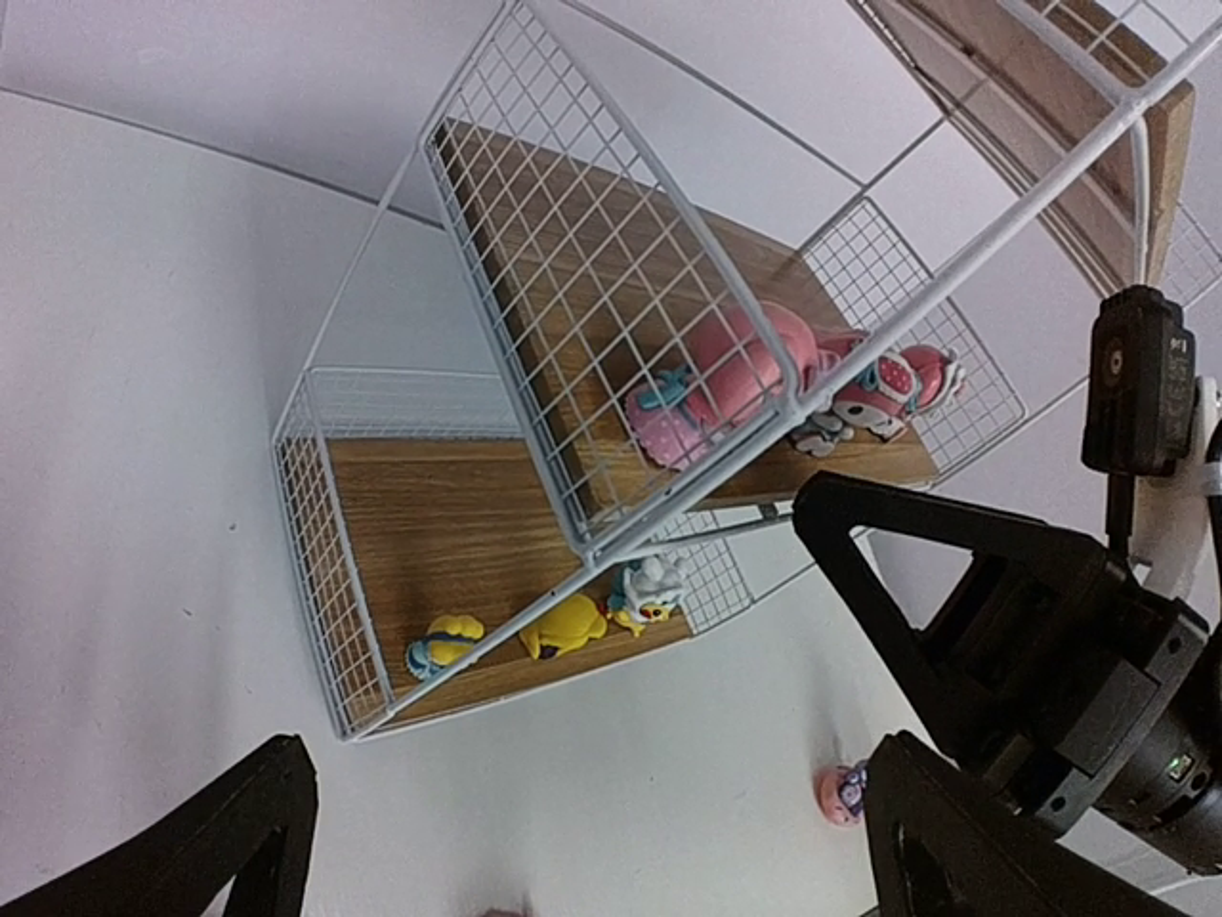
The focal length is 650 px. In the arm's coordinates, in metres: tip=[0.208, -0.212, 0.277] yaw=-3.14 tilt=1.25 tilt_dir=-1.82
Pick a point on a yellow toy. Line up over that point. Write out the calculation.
Yellow toy: pixel (575, 621)
Going straight down, the gripper lands at: (257, 839)
Gap right in the picture ≈ 0.146 m
Gap up in the picture ≈ 0.155 m
Picture right, in the arm's axes = (cos(yaw), sin(yaw)) = (cos(-3.14), sin(-3.14)) = (-1.000, -0.002)
Picture up, in the arm's axes = (-sin(yaw), cos(yaw)) = (0.002, -1.000)
Move = gap right · picture right + gap up · picture up = 0.146 · (-1.000, -0.002) + 0.155 · (0.002, -1.000) = (-0.146, -0.155) m
New position = tip + move = (0.208, -0.212) + (-0.146, -0.155) = (0.062, -0.367) m
Distance to move = √((-0.146)² + (-0.155)²) = 0.213 m
Already lined up (within 0.02 m)? 0.213 ≥ 0.02, so no
